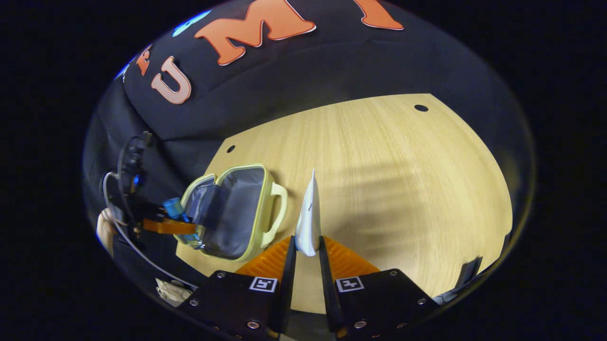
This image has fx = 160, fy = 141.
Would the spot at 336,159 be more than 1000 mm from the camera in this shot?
no
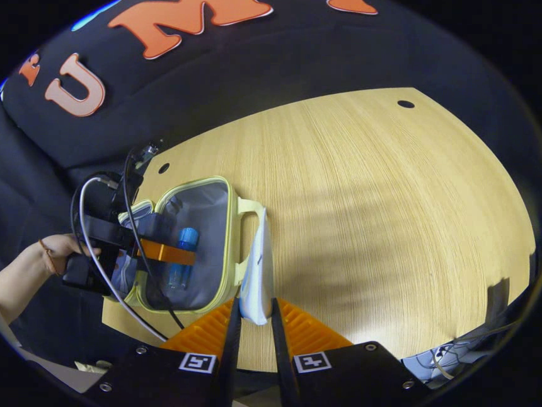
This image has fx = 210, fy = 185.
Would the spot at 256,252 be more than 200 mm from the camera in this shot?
no
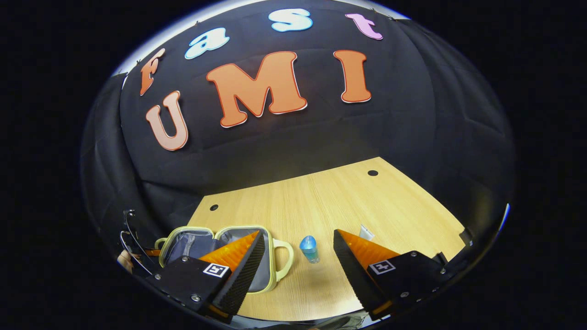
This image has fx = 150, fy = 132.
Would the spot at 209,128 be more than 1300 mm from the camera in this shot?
no
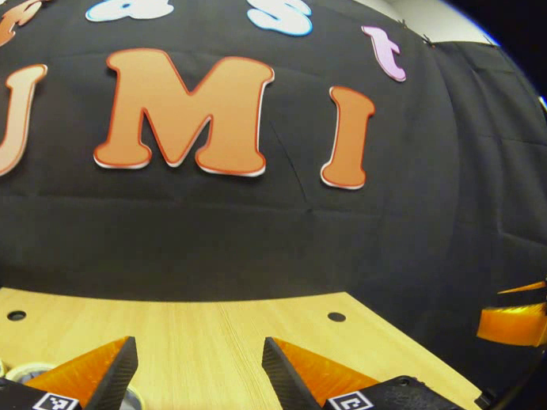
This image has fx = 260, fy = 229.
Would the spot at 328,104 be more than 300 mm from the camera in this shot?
yes
